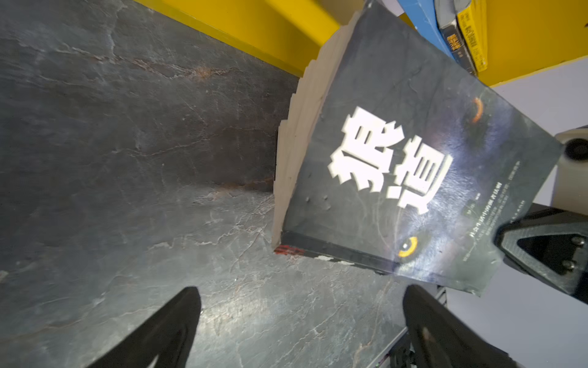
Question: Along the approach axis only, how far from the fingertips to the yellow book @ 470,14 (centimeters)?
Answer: 19.1 centimeters

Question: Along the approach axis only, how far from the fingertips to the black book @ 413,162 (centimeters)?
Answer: 5.9 centimeters

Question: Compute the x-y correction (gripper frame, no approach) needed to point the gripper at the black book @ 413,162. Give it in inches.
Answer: 2.9 inches right, then 1.5 inches up

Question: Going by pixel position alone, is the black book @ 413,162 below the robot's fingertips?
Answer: nope

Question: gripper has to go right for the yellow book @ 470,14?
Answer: yep

